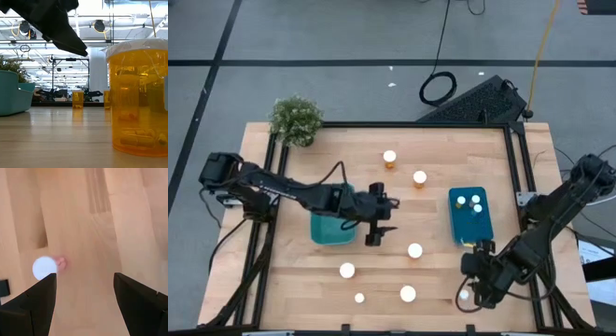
The small pink bottle at (47, 267) lies roughly 0.055 meters from the fingertips.
